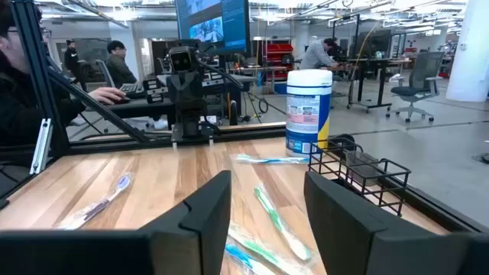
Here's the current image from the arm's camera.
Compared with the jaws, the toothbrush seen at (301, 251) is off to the right.
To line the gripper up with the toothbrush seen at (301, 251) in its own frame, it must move 19.9 cm down.
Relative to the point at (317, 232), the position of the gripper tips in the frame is higher.
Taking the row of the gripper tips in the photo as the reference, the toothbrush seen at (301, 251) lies below it.
